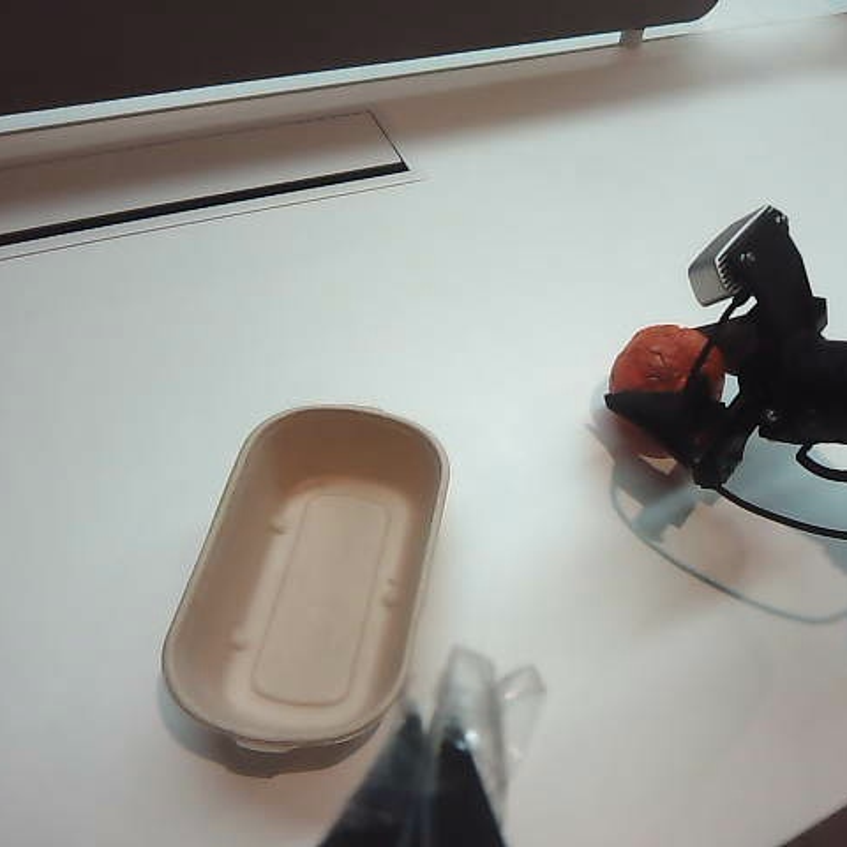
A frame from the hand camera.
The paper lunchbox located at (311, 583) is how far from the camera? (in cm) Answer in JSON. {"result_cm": 44.9}
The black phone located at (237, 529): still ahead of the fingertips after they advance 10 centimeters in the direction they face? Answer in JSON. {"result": null}
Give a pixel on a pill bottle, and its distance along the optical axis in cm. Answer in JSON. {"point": null, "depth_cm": null}
